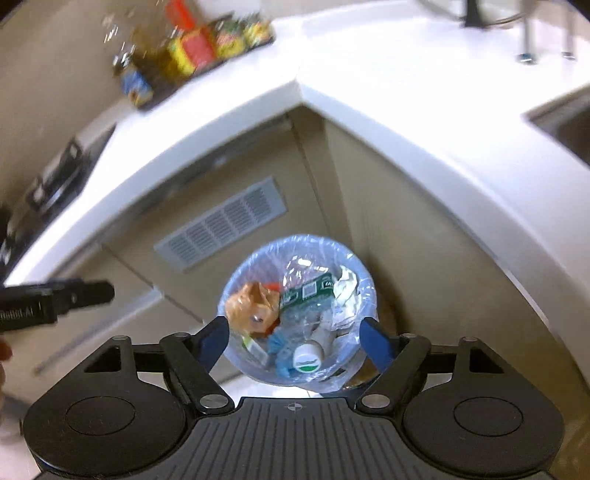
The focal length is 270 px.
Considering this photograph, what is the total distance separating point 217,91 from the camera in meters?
0.392

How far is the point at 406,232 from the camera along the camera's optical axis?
321 millimetres

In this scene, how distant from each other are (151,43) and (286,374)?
72.8cm

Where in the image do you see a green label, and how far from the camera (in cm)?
(305, 291), 41.4 cm

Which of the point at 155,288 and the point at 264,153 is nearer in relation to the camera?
the point at 264,153

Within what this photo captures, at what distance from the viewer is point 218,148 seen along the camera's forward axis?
35.8 centimetres

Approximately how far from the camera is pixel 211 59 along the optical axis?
526 millimetres

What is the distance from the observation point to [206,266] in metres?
0.501

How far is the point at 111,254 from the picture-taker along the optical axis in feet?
1.287

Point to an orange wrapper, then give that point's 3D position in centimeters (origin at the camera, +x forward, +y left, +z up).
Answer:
[250, 302], at (40.6, 6.1, -7.2)

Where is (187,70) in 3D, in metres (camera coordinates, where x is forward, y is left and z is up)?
(0.527, 0.255, 0.449)

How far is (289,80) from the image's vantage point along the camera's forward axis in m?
0.308

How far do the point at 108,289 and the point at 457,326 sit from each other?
362 millimetres

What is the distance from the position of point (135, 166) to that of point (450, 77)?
1.312 feet

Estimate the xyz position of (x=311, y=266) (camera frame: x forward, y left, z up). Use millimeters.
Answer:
(465, -33, -20)

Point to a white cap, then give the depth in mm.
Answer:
[308,358], 300 mm

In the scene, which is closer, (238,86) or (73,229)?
(73,229)

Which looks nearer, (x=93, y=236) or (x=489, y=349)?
(x=489, y=349)

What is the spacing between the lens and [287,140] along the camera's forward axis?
0.391m

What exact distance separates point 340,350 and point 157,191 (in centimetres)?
33.4
